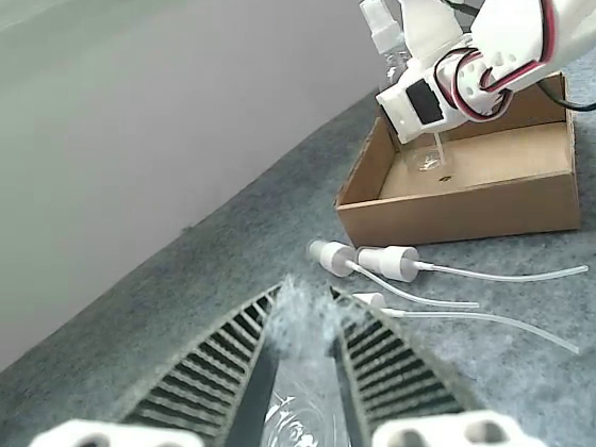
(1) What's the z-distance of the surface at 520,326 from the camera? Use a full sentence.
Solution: The camera is separated from the surface at 520,326 by 0.256m.
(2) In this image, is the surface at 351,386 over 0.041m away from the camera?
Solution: yes
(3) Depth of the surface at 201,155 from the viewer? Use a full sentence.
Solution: The range from the camera to the surface at 201,155 is 0.527m.
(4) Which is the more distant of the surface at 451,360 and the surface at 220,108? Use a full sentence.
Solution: Of the surface at 451,360 and the surface at 220,108, the one sitting further away is the surface at 220,108.
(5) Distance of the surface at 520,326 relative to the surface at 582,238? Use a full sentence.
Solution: distance from the surface at 582,238 to the surface at 520,326 is roughly 0.075m
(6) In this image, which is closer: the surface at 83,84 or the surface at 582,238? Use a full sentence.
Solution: Of the surface at 83,84 and the surface at 582,238, the one in front from the camera's view is the surface at 582,238.
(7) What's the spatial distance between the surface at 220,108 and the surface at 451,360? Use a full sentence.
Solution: The surface at 220,108 and the surface at 451,360 are 0.377m apart.
